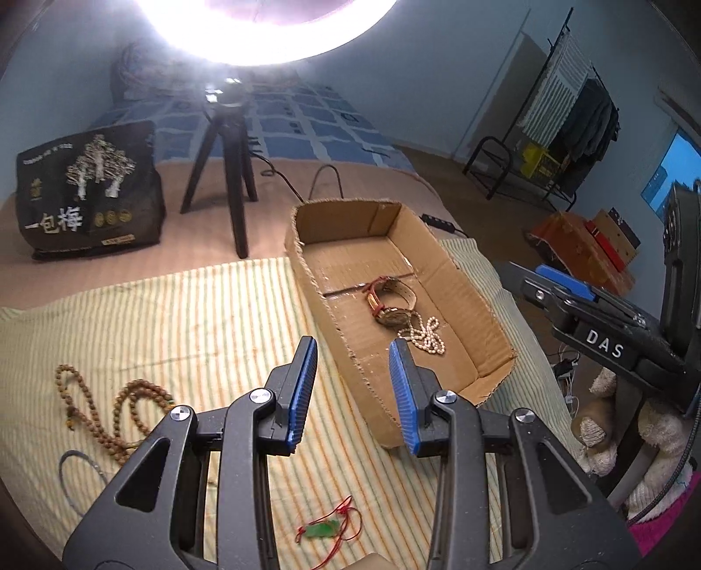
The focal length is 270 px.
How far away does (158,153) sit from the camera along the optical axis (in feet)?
1.295

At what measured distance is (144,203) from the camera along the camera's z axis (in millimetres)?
228

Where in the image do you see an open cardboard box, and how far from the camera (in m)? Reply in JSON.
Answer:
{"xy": [460, 280], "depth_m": 0.306}

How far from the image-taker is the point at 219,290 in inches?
10.20

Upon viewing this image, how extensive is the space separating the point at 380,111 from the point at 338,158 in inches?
48.62

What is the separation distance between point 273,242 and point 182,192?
18.1 centimetres

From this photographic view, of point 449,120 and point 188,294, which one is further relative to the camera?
point 449,120

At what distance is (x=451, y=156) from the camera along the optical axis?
191.5 cm

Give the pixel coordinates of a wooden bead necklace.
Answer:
[114, 407]

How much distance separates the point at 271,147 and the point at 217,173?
181mm

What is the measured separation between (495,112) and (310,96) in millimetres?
1579

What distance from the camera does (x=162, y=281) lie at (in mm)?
239

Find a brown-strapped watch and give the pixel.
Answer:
[391, 302]

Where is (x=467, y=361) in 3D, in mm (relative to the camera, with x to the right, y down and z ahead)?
(139, 101, 290)

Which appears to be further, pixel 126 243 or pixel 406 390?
pixel 126 243

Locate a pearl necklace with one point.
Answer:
(425, 335)

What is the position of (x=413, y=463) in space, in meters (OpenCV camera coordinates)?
(0.059, 0.174, 0.204)

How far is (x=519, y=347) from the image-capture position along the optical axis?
0.342 meters

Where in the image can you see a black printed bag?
(88,193)

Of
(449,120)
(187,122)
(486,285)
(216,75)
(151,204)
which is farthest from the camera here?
(449,120)

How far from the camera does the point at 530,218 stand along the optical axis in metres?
1.743

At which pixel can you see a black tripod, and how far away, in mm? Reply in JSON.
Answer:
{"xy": [228, 166], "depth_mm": 250}

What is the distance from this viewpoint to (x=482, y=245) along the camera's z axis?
1188 millimetres
